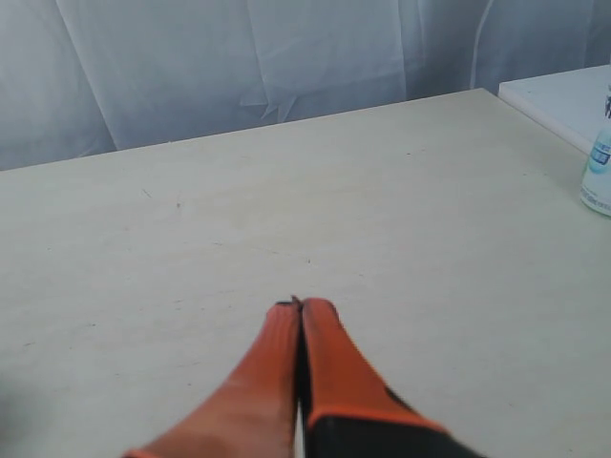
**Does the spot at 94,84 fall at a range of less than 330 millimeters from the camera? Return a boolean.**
false

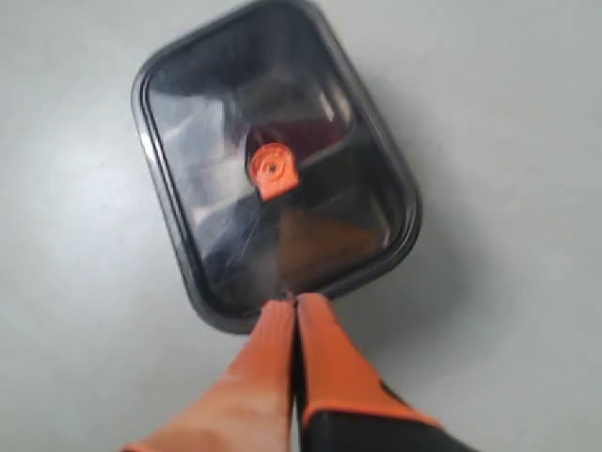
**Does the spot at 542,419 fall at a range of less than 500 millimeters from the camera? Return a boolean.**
true

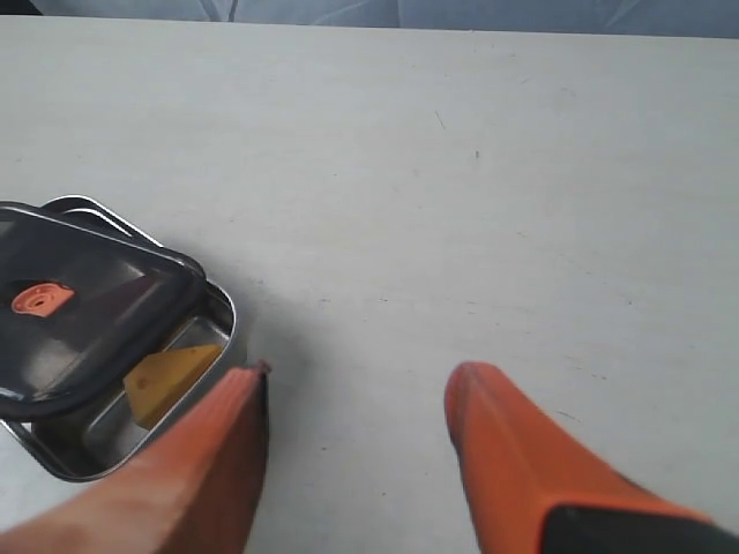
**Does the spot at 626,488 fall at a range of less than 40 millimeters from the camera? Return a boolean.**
false

